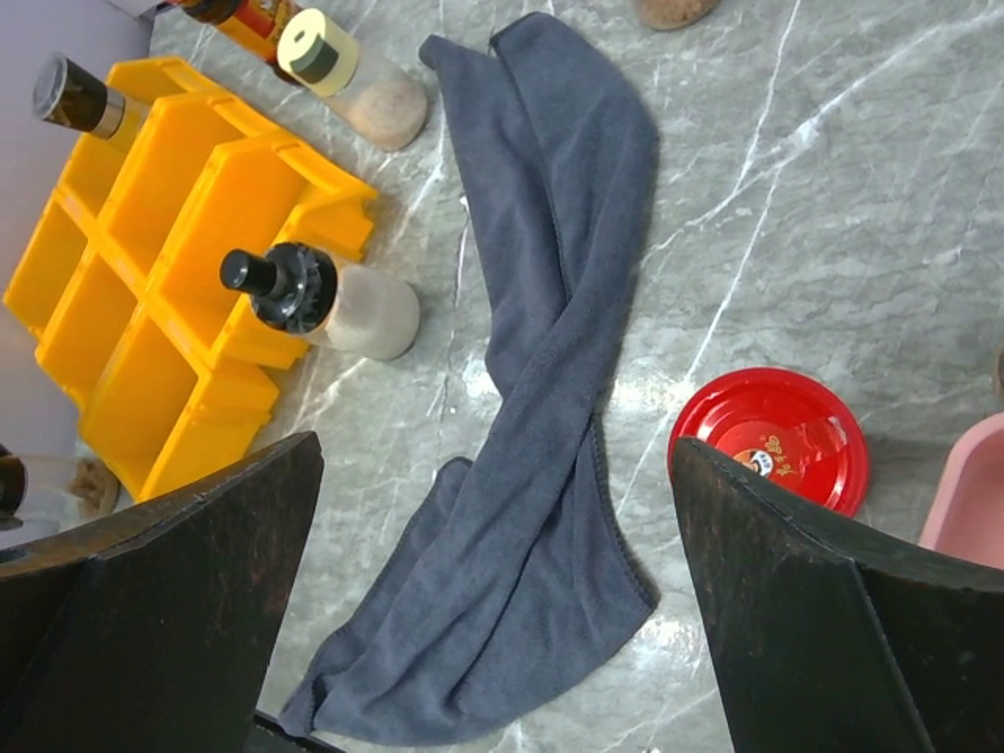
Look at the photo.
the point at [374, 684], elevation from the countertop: 2 cm
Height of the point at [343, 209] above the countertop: 4 cm
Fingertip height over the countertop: 24 cm
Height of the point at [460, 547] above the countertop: 2 cm
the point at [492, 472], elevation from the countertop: 3 cm
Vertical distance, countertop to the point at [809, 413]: 14 cm
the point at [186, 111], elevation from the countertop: 6 cm
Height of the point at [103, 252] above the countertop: 8 cm
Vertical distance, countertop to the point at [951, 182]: 0 cm
